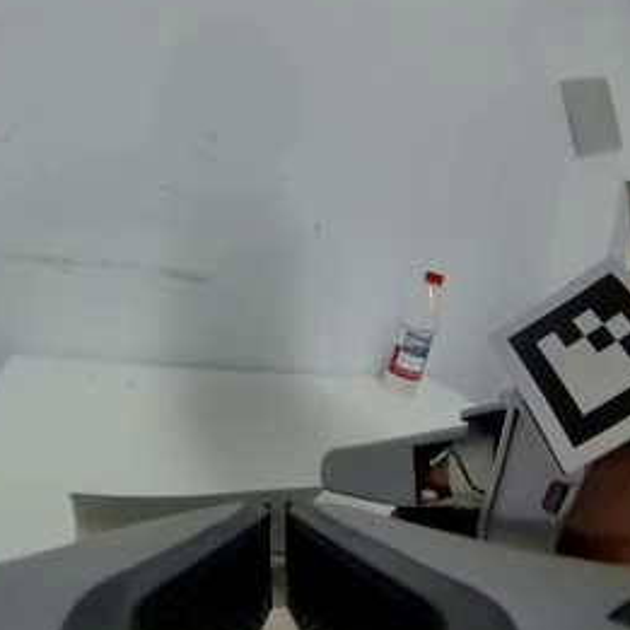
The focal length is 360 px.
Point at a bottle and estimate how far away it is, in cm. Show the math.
Location: (416, 331)
Endpoints: (397, 391), (438, 272)
Apparent span = √((438 - 397)² + (391 - 272)²) = 126 px
Real span ≈ 22.3 cm
Depth = focal length · real span / apparent span = 360 · 22.3 / 126 = 63.7 cm
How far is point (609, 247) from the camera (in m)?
0.799
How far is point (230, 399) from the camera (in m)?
0.489
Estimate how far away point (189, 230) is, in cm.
51.1
